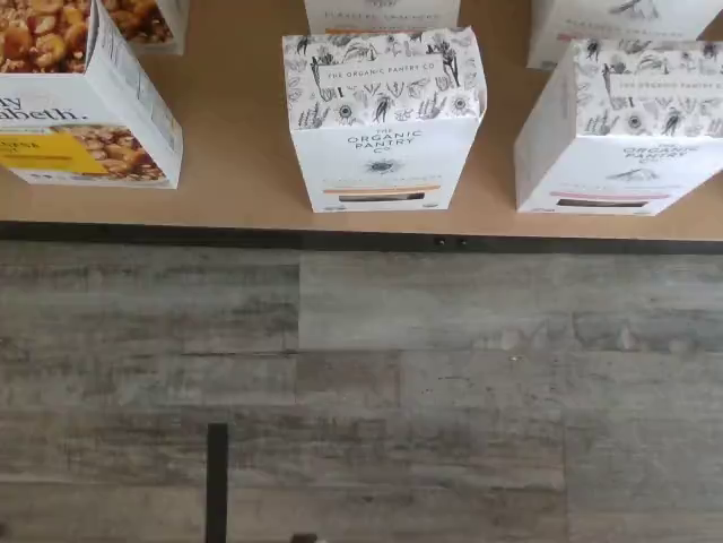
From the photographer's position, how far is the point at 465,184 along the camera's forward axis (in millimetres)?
604

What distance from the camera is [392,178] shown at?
1.675 ft

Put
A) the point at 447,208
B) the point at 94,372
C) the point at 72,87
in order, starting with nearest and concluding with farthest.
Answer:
1. the point at 72,87
2. the point at 447,208
3. the point at 94,372

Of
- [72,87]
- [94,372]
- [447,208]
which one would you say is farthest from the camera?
[94,372]

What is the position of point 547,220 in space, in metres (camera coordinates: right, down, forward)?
(0.154, -0.056, 0.596)

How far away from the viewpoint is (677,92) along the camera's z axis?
0.424m

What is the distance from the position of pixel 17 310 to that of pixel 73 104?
297 millimetres

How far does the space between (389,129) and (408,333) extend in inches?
10.42

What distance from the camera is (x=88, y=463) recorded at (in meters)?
0.628

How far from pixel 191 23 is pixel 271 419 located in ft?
1.224

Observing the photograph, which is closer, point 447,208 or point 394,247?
point 447,208

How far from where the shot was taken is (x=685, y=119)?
42.3 cm

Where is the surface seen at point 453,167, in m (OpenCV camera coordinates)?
(0.061, -0.085, 0.500)

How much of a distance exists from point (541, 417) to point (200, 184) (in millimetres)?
375

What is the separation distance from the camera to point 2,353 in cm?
64.8

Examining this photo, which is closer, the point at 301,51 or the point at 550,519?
the point at 301,51

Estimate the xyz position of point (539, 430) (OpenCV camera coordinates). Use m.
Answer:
(0.156, 0.135, 0.631)

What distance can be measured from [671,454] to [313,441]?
0.328 meters

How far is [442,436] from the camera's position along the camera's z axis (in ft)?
2.072

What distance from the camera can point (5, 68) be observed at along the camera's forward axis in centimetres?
40.9

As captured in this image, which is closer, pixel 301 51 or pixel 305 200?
pixel 301 51

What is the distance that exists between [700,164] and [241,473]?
456mm

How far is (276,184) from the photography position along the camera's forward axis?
603mm
